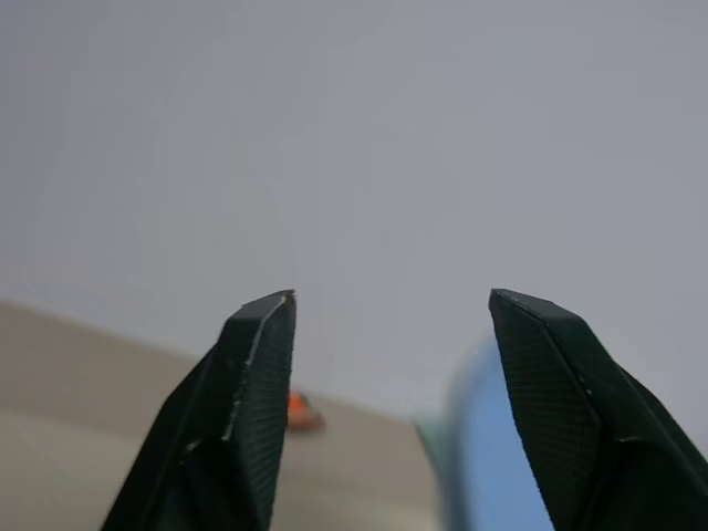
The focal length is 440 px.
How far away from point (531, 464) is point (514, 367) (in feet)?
0.060

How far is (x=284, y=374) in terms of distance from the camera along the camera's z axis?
88mm

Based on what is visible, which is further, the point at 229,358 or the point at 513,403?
the point at 513,403

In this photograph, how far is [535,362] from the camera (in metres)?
0.077

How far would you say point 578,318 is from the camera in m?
0.077

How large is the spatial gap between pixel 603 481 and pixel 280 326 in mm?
59

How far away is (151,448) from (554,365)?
6.2 cm

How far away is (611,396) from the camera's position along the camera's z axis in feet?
0.203

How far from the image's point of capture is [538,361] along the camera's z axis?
7.7cm

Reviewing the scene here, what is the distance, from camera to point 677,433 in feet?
0.198

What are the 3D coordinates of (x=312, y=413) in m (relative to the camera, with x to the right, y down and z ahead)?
(-0.054, 0.192, 0.570)

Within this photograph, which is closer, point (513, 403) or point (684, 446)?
point (684, 446)

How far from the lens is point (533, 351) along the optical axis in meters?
0.078

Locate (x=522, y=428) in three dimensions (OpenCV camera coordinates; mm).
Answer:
(34, 32, 86)

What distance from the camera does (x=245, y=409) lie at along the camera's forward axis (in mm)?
64

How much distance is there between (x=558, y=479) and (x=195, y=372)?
6.1 cm

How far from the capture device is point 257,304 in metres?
0.089

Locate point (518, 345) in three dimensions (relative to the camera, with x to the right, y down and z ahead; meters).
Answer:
(0.033, 0.016, 0.087)

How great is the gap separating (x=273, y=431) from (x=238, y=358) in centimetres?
1.7
